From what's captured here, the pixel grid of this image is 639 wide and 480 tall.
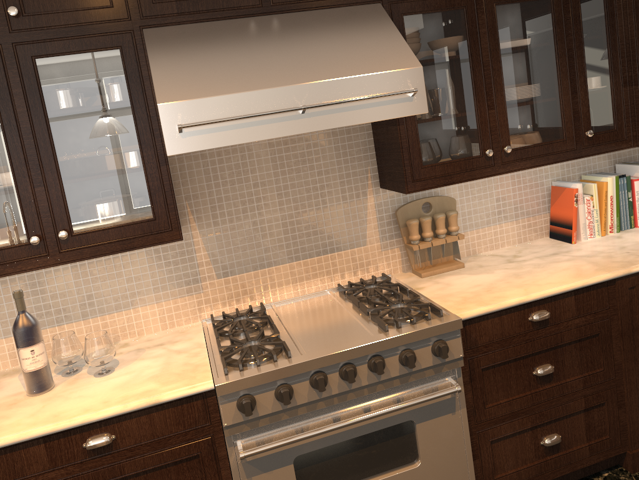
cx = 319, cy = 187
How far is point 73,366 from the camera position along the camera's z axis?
2160 mm

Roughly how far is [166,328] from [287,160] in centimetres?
91

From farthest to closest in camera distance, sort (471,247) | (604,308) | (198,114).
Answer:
(471,247)
(604,308)
(198,114)

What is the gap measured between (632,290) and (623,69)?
1.02 m

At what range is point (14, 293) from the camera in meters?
1.92

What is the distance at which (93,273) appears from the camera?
230 cm

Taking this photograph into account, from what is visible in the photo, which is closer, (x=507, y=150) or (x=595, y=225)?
(x=507, y=150)

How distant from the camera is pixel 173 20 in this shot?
202 centimetres

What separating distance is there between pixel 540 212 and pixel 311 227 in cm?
123

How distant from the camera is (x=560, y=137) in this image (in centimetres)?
252

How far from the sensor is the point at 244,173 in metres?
2.43

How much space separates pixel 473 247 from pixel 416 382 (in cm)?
94

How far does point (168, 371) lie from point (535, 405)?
1.46 metres

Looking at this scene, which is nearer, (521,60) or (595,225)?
(521,60)

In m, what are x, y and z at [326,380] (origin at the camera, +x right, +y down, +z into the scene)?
(0.02, 0.66, 1.89)

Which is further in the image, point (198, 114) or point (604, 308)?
point (604, 308)

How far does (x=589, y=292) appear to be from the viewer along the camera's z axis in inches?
88.7

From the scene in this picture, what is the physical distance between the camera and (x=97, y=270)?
2.31 meters

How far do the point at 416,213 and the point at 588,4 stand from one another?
1.22 meters

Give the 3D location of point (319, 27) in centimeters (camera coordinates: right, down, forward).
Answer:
(0, -60, 208)

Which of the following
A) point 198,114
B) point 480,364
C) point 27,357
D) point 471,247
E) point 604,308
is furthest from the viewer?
point 471,247

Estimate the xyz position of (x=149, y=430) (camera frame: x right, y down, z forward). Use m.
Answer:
(-0.56, 0.80, 1.82)

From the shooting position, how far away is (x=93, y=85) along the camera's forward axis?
197 centimetres
